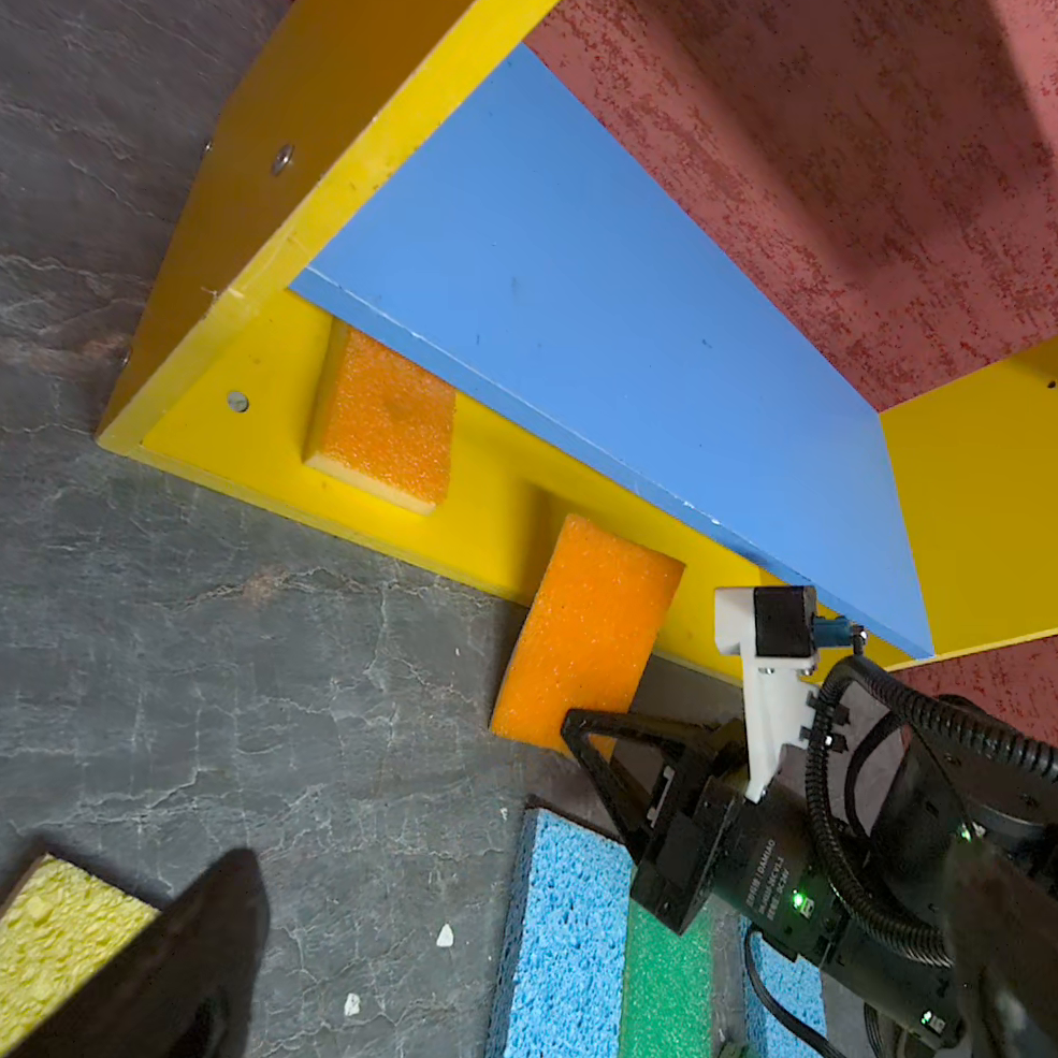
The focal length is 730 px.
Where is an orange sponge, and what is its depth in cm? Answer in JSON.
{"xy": [608, 588], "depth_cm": 40.0}
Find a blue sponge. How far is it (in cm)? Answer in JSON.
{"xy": [551, 1053], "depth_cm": 33.3}
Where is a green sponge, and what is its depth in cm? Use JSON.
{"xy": [665, 990], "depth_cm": 39.3}
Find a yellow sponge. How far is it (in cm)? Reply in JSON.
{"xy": [64, 923], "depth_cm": 22.2}
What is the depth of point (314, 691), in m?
0.319
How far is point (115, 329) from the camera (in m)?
0.309
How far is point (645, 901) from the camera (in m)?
0.326
